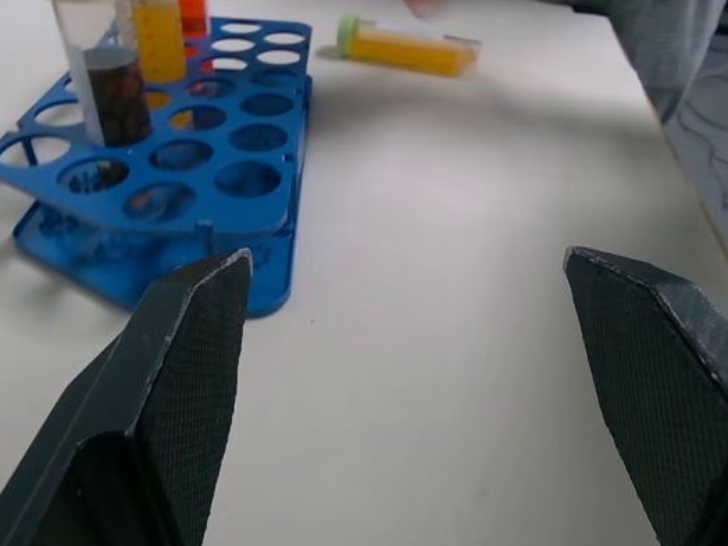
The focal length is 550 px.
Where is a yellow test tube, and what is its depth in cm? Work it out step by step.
Location: (367, 40)
Edge pixels: (337, 34), (475, 63)
Size in pixels = √((475 − 337)² + (63 − 34)²) = 141 px
Actual size ≈ 11.8 cm
Depth = focal length × actual size ÷ size in pixels = 550 × 11.8 ÷ 141 = 46.0 cm
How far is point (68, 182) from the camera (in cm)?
23.3
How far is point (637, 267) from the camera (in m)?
0.083
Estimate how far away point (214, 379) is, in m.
0.080
